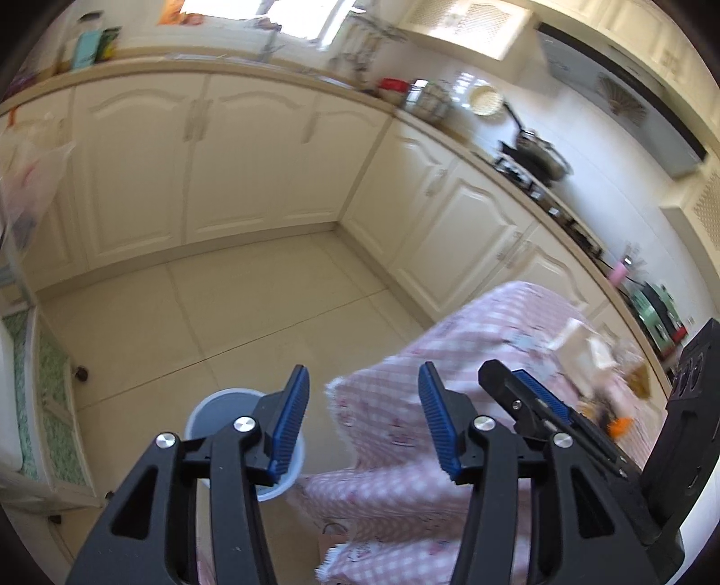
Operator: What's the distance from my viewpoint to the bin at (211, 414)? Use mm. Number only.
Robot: 504
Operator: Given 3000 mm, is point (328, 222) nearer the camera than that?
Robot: yes
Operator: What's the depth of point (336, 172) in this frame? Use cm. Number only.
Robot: 120.3
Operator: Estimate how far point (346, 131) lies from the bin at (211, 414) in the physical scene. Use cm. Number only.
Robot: 113.5
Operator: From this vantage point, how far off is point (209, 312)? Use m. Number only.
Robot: 0.898
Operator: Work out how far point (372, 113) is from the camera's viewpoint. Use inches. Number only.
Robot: 40.3
